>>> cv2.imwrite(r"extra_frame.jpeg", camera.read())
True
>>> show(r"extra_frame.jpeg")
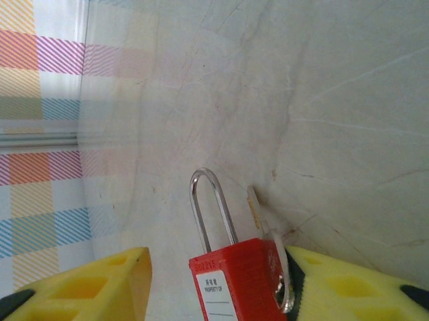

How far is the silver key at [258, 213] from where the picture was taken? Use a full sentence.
In camera coordinates, the silver key at [258, 213] has a depth of 4.5 in.
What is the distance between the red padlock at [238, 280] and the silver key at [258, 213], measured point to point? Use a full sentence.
Taking depth into account, the red padlock at [238, 280] and the silver key at [258, 213] are 1.1 in apart.
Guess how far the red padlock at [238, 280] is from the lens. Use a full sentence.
The camera is separated from the red padlock at [238, 280] by 4.1 in.
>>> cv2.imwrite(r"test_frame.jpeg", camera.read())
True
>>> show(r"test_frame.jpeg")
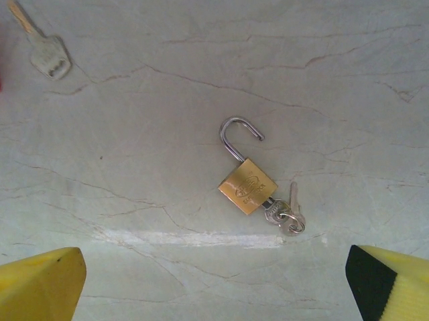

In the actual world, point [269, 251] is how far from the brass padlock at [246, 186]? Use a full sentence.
Going straight from point [269, 251] to the brass padlock at [246, 186] covers 1.9 in.
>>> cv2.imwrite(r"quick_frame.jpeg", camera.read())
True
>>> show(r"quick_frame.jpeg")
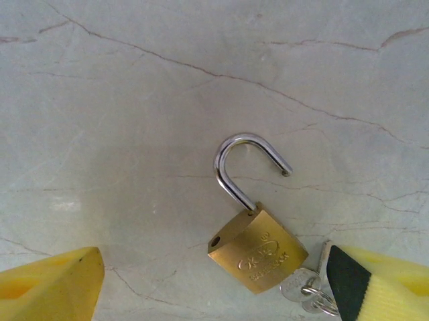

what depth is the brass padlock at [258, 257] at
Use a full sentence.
The distance between the camera and the brass padlock at [258, 257] comes out to 3.4 in.
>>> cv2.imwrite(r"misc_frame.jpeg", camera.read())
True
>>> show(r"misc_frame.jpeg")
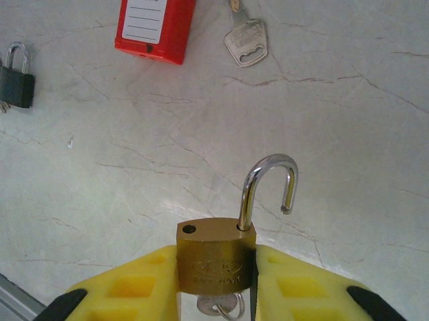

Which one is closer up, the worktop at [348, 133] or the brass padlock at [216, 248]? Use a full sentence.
Looking at the worktop at [348, 133] and the brass padlock at [216, 248], the camera sits closer to the brass padlock.
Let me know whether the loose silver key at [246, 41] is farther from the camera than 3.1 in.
yes
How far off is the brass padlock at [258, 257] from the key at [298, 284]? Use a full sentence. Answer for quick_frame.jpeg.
Going straight from the key at [298, 284] to the brass padlock at [258, 257] covers 1.2 in.
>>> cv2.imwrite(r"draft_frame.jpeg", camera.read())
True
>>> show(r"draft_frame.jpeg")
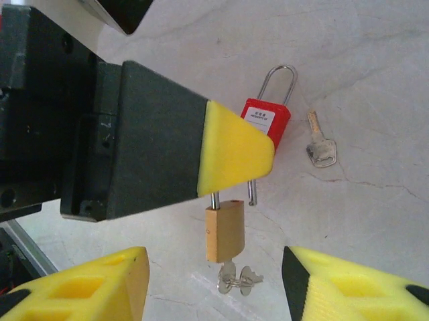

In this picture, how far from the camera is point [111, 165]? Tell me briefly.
Along the camera's viewing axis, point [111, 165] is 3.9 in out.
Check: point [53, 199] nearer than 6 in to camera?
yes
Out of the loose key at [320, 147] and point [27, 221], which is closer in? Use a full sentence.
Checking the loose key at [320, 147] against point [27, 221], the one with less depth is the loose key at [320, 147].
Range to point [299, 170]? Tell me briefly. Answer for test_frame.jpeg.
The distance from the camera to point [299, 170] is 6.0 in.
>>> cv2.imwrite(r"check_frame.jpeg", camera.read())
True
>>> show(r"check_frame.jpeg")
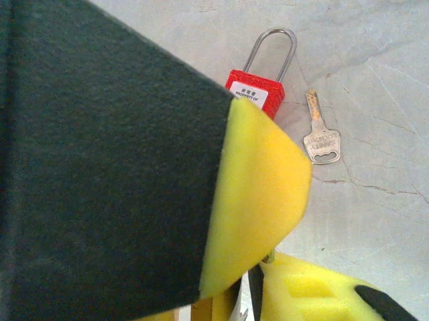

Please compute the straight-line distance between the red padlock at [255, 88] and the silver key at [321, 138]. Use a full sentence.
The red padlock at [255, 88] and the silver key at [321, 138] sit about 2.2 in from each other.
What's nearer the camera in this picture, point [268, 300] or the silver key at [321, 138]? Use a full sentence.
Looking at point [268, 300] and the silver key at [321, 138], the camera sits closer to point [268, 300].
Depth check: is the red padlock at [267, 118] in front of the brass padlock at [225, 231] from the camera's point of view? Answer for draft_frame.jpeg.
no
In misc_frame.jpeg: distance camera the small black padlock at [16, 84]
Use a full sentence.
Looking through the camera, the small black padlock at [16, 84] is about 8.3 in away.
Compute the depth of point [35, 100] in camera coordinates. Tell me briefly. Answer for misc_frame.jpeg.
The camera is separated from point [35, 100] by 8.7 in.
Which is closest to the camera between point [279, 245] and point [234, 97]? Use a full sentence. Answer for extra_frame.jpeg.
Looking at point [279, 245] and point [234, 97], what sits nearer the lens is point [279, 245].
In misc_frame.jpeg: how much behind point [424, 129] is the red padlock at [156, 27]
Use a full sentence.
Along the optical axis, the red padlock at [156, 27] is offset behind point [424, 129] by 1.1 in.
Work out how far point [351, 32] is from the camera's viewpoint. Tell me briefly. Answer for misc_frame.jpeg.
From the lens, point [351, 32] is about 4.9 in away.
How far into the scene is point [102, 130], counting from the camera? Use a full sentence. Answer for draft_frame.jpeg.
Seen from the camera, point [102, 130] lies at a depth of 3.9 in.
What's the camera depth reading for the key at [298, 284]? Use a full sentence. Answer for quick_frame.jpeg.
The z-distance from the camera to the key at [298, 284] is 4.0 in.
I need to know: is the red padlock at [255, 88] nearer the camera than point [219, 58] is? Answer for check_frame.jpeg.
yes
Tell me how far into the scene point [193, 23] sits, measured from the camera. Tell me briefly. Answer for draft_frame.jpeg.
Point [193, 23] is at a depth of 13.2 in.
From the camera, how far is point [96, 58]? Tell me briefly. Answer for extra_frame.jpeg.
Point [96, 58] appears at a camera distance of 15.9 in.
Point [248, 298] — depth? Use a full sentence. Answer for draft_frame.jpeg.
From where the picture was taken, point [248, 298] is about 8.6 in away.
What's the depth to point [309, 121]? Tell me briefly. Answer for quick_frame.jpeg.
The depth at point [309, 121] is 3.3 in.
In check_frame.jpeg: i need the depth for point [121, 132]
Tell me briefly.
Along the camera's viewing axis, point [121, 132] is 1.5 in out.
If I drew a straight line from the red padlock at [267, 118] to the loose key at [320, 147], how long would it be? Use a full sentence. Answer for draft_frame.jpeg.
The segment joining the red padlock at [267, 118] and the loose key at [320, 147] has a length of 2.0 in.
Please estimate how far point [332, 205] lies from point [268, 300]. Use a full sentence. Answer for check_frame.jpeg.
In the real scene, point [332, 205] and point [268, 300] are separated by 4.9 in, point to point.
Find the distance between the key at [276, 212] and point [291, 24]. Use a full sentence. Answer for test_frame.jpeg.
The distance separating the key at [276, 212] and point [291, 24] is roughly 4.2 in.
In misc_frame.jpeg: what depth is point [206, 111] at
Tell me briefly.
Measured from the camera, point [206, 111] is 6.2 in away.
